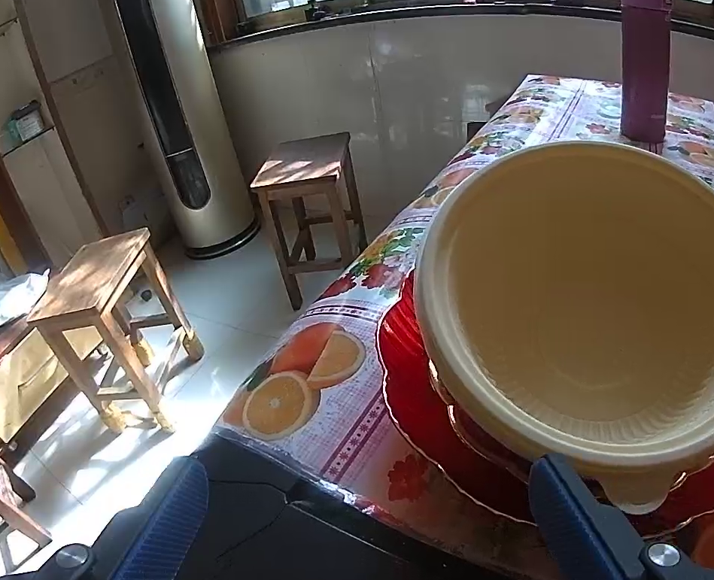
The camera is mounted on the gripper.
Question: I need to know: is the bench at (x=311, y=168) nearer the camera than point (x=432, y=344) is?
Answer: no

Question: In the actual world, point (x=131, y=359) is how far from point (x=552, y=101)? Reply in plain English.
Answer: They're about 1.098 m apart.

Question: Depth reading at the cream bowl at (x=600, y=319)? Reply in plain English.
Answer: The camera is 0.187 m from the cream bowl at (x=600, y=319).

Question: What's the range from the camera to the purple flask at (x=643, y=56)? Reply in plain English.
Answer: It's roughly 0.427 m from the lens.

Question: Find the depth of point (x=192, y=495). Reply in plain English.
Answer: Roughly 0.100 m.

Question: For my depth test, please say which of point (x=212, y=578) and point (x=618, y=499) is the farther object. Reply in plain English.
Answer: Point (x=212, y=578) lies farther out.

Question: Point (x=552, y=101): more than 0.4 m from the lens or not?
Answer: yes

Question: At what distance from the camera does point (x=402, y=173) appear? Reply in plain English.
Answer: Estimated at 1.796 m.

